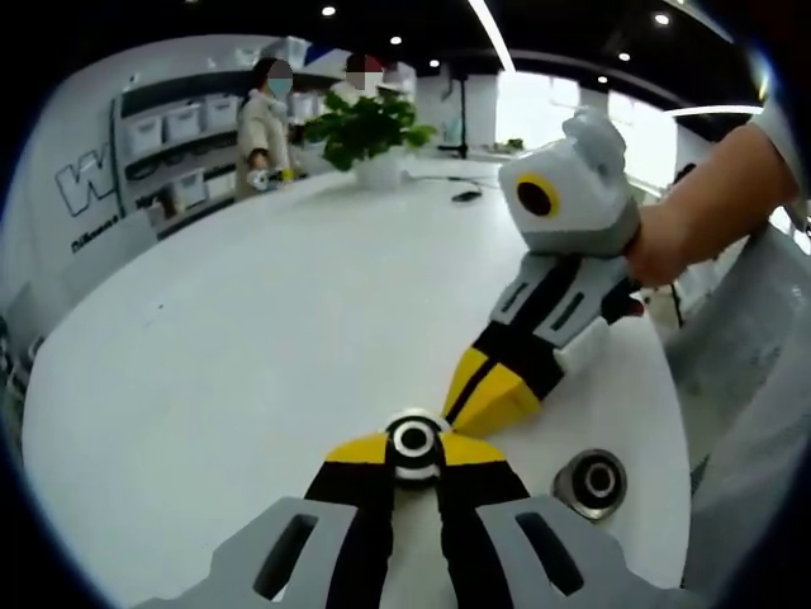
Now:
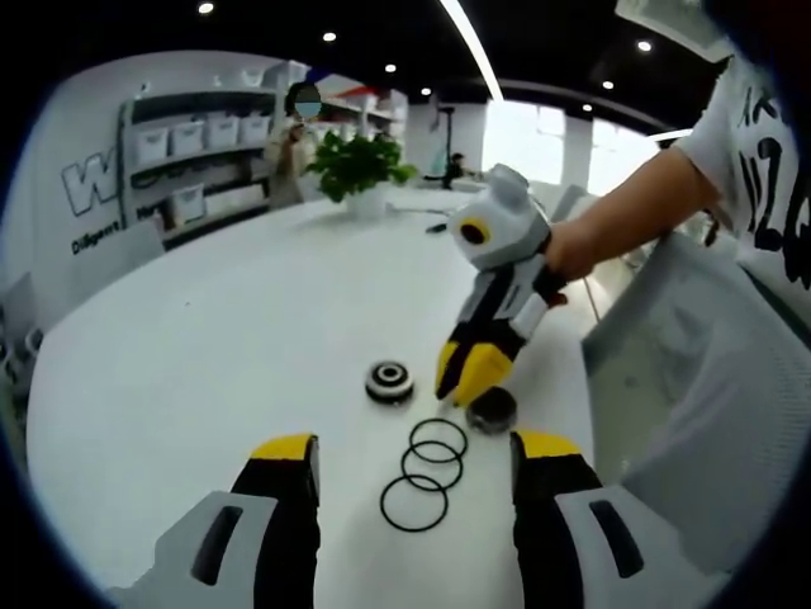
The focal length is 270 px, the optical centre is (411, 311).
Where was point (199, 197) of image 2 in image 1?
[200, 181]
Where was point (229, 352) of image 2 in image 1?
[196, 384]
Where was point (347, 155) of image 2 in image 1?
[354, 116]
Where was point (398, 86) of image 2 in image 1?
[405, 59]
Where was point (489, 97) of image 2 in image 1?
[500, 68]
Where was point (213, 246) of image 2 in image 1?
[205, 231]
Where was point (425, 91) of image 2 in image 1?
[433, 63]
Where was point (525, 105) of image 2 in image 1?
[537, 76]
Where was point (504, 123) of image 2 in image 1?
[517, 95]
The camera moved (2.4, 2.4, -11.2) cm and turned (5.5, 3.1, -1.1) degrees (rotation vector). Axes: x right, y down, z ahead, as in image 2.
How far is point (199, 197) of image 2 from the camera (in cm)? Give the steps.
Match in image 1: (200, 181)
Lens distortion: too large to triangulate
Estimated depth ≈ 156.1 cm
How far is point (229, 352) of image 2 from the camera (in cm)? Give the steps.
Match in image 1: (196, 384)
Lens distortion: too large to triangulate
Estimated depth ≈ 26.1 cm
